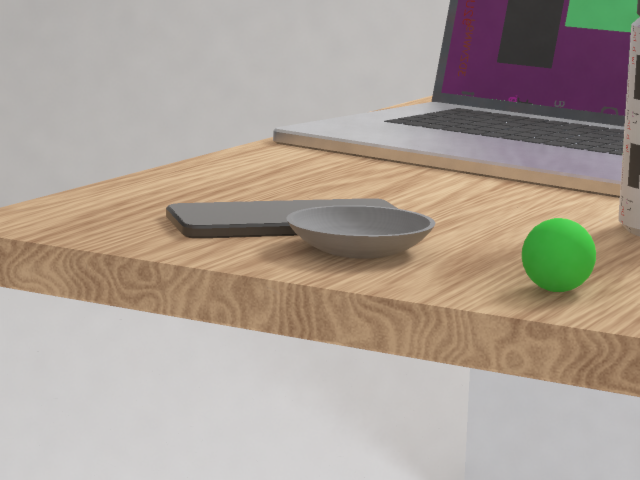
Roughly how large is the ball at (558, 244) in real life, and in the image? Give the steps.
Actual span ~ 3.9 cm
Edge pixels: (558, 218), (558, 291)
Span in the image = 291 - 218 = 73 px
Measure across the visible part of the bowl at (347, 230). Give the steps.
Actual span ~ 7.7 cm
Edge pixels: (292, 228), (426, 235)
Span in the image = sqrt((426 - 292)**2 + (235 - 228)**2) = 134 px
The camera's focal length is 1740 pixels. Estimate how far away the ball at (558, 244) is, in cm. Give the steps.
Distance = focal length * actual span / span in the image = 1740 * 3.9 / 73 = 93.0 cm
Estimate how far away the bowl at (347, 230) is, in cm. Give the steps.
Distance = focal length * actual span / span in the image = 1740 * 7.7 / 134 = 100.0 cm
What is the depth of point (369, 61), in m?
4.043
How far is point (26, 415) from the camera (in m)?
2.878
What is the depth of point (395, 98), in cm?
404.8
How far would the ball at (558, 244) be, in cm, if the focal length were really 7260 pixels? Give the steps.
Distance = focal length * actual span / span in the image = 7260 * 3.9 / 73 = 387.9 cm
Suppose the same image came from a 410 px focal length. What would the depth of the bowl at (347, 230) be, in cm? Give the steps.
Distance = focal length * actual span / span in the image = 410 * 7.7 / 134 = 23.6 cm
